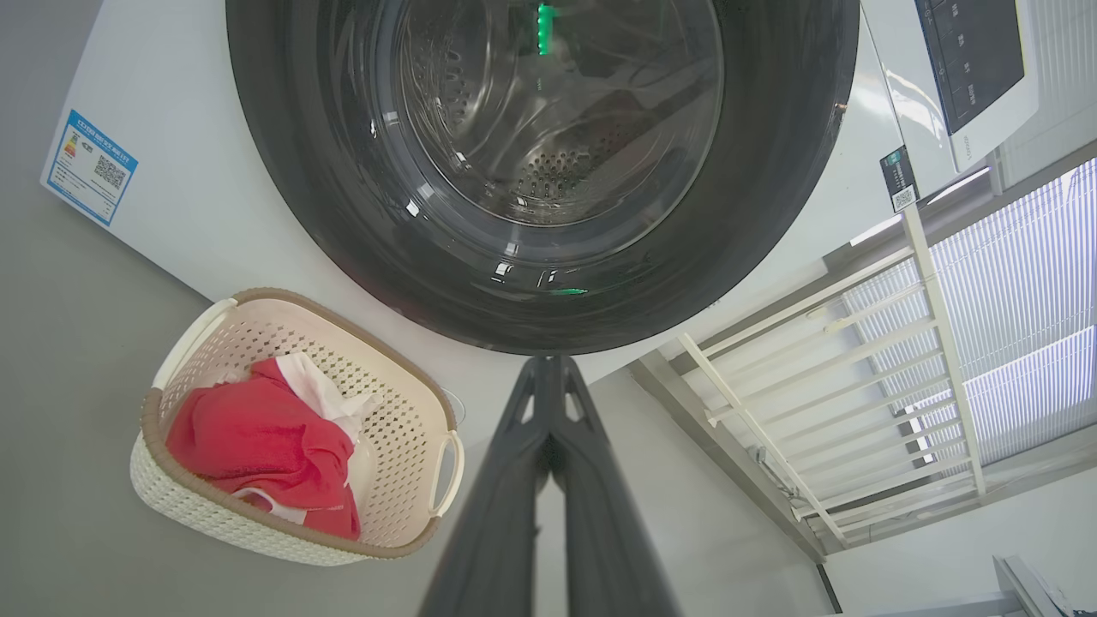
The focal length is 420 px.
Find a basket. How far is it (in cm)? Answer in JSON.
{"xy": [412, 403], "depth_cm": 54.2}
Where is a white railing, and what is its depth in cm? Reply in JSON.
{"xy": [813, 344], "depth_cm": 165.7}
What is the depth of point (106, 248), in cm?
44.3
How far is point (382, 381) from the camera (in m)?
0.528
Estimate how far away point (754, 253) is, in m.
0.389
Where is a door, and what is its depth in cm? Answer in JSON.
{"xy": [772, 172], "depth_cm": 35.5}
